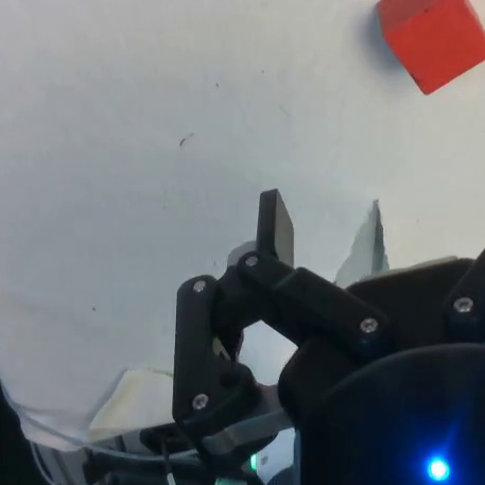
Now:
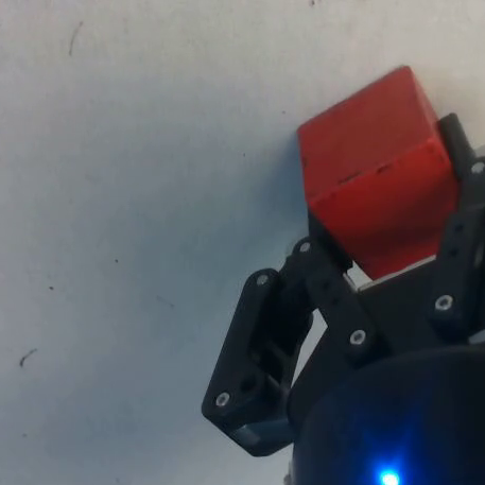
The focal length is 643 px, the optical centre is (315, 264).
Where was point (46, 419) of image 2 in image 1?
[183, 196]
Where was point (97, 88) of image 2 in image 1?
out of view
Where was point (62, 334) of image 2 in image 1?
[213, 125]
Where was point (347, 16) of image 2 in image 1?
out of view
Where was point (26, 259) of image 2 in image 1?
[208, 59]
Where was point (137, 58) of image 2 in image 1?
out of view
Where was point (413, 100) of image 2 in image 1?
out of view
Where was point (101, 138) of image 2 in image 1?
out of view
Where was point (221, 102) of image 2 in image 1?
out of view
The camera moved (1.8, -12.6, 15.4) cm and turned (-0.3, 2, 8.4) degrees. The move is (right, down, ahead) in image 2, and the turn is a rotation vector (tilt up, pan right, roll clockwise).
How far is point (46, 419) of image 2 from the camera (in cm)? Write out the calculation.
In image 1: (183, 196)
Lens distortion: small
Without the rotation = (183, 196) rotated by (0.3, -2, -8.4) degrees = (151, 214)
Disparity in y = 214 - 419 = -205 px
Pixels from centre = 214 - 264 = -50 px
Depth = (focal length · move down - pixels from centre · move ahead) / disparity = (643 · (-12.6) - (-50) · 15.4) / (-205) = (-8101.8 - (-770)) / (-205) = -7331.8 / (-205) = 35.8 cm
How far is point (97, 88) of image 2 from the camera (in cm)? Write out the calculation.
In image 1: out of view, so can't triangulate
Estimated depth ≈ 23.4 cm
